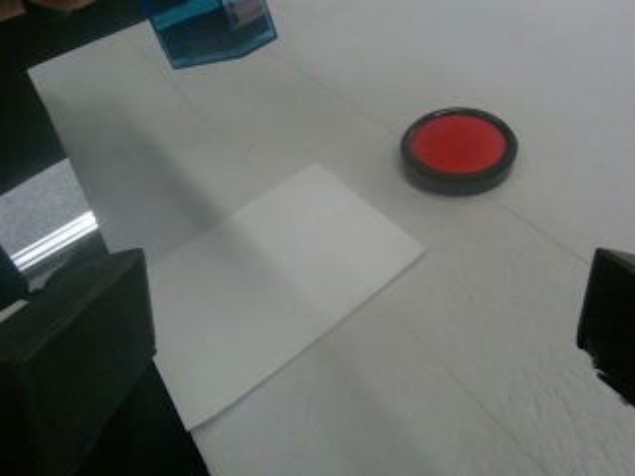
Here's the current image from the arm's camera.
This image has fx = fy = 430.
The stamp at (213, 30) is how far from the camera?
Roughly 0.162 m.
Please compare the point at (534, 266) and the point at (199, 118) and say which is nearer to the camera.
The point at (534, 266) is the nearer one.
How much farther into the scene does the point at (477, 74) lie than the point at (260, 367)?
0.116 m.
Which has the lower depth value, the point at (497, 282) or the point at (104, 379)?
It looks like the point at (104, 379) is nearer.
